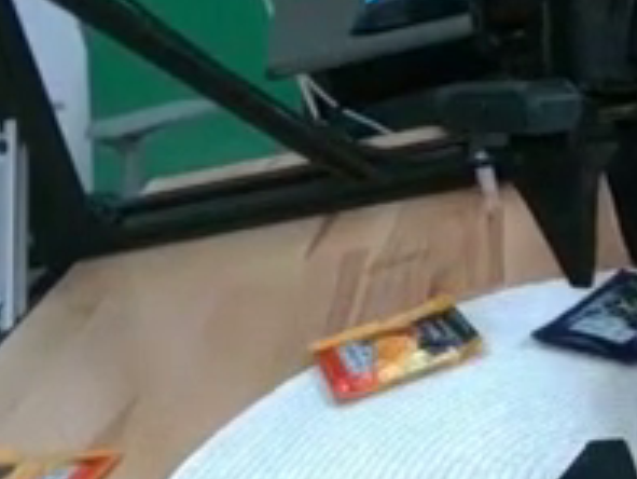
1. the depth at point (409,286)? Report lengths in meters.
About 0.611 m.
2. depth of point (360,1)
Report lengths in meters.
I'd say 1.121 m.
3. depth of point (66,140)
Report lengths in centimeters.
About 79.6 cm.
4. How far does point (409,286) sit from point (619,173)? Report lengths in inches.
Best guess: 6.0 in.
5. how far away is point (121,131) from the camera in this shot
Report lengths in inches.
Roughly 84.4 in from the viewpoint.
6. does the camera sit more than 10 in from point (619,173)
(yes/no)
Yes
